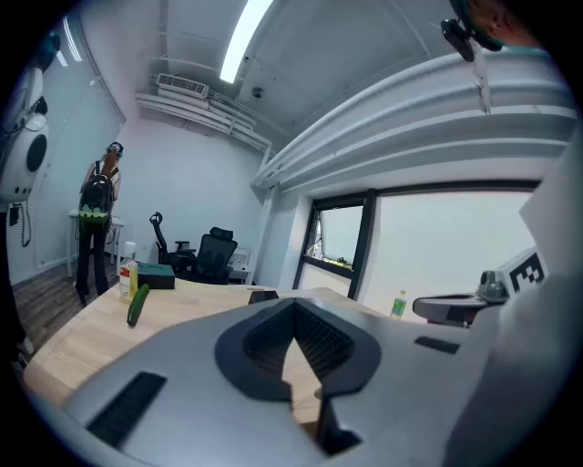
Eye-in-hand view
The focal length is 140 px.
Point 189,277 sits 1.22 m from the camera.
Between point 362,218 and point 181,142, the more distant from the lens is point 181,142.
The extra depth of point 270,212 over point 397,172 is 1.65 m.
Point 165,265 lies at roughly 0.53 m from the camera.
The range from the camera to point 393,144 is 0.86 m.
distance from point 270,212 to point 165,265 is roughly 2.07 m
